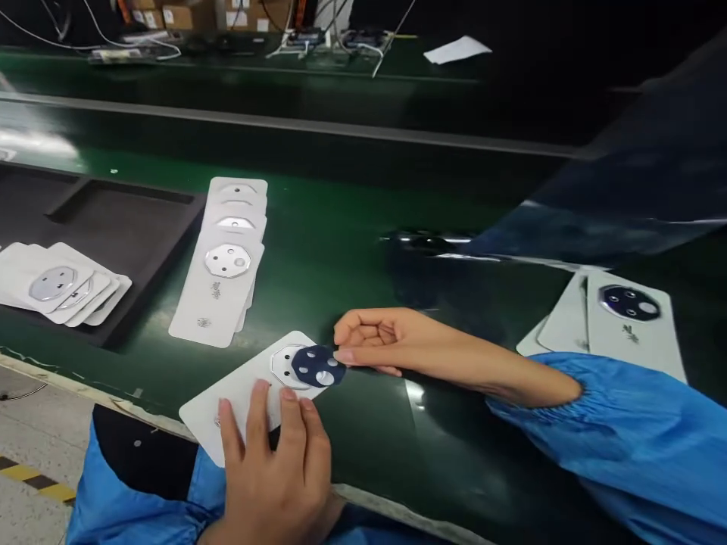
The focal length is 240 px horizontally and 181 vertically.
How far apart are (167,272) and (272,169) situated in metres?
0.341

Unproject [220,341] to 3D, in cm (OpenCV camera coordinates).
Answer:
(-14.2, 10.3, 23.1)

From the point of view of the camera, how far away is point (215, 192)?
0.882ft

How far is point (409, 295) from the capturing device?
0.363 meters

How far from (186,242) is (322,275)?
188mm

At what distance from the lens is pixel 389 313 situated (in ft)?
0.913

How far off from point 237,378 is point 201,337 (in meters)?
0.067

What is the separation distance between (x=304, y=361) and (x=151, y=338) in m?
0.174

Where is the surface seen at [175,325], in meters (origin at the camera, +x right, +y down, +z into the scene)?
(-0.192, 0.081, 0.214)

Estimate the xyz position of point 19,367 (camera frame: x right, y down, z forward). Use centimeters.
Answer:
(-34.9, 14.3, 12.2)

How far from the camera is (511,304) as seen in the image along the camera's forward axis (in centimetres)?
40.6

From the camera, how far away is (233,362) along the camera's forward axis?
22.9 centimetres

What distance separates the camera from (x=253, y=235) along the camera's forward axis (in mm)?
267

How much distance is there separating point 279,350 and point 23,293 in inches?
11.63

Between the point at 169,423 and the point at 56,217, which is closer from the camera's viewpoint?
the point at 169,423

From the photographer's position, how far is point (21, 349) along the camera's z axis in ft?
0.418

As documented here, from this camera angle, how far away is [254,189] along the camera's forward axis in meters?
0.287

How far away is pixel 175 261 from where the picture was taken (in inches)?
9.60

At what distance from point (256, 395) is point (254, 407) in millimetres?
14

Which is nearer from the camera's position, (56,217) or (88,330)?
(88,330)
